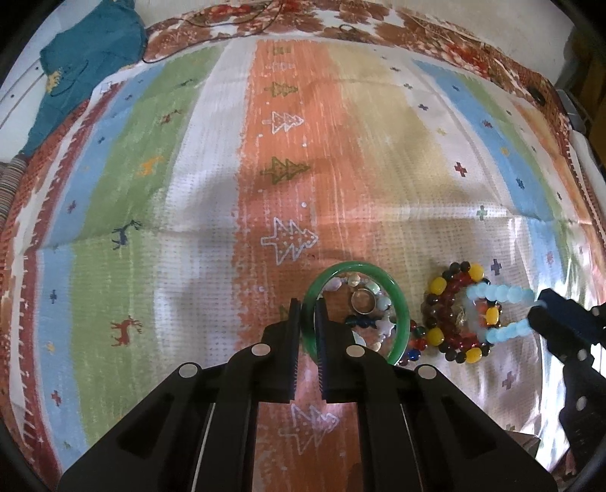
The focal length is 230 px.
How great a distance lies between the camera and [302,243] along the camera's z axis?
172mm

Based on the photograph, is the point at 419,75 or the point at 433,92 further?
the point at 419,75

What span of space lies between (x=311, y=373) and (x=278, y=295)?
0.192 ft

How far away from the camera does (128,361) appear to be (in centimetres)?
12.4

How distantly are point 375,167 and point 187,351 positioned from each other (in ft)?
0.709

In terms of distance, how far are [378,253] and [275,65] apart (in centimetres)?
30.3

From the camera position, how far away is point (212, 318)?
0.476ft

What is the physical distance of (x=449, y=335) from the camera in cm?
14.8

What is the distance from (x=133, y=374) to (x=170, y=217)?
0.131 metres

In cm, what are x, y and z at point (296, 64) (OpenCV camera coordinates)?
(-1.5, -27.3, 26.3)

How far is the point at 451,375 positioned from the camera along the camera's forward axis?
13.9cm

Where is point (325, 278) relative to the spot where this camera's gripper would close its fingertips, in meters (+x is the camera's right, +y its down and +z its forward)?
(0.011, -0.019, 0.001)

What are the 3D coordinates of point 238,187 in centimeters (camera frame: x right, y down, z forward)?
(-5.7, -5.2, 18.3)

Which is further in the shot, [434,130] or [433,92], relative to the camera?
[433,92]

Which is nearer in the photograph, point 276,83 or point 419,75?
point 276,83

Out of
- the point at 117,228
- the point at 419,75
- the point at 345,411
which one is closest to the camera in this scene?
the point at 345,411

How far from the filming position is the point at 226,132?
0.204m

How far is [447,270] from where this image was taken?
0.552 ft

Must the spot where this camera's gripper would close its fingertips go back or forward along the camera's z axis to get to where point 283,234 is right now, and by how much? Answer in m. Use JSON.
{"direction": "forward", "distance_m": 0.043}

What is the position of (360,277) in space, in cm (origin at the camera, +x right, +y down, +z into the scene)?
(3.9, 2.0, 16.4)

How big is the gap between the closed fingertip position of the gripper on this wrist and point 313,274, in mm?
39

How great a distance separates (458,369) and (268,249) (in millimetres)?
181

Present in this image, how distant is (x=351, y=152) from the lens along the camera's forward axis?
0.204 m

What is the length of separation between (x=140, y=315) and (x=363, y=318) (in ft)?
0.547

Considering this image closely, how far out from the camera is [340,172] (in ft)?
0.636

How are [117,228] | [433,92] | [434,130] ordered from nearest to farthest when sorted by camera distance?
1. [117,228]
2. [434,130]
3. [433,92]

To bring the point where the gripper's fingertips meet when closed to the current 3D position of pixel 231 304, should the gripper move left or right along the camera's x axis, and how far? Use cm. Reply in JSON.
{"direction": "left", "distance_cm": 5.1}
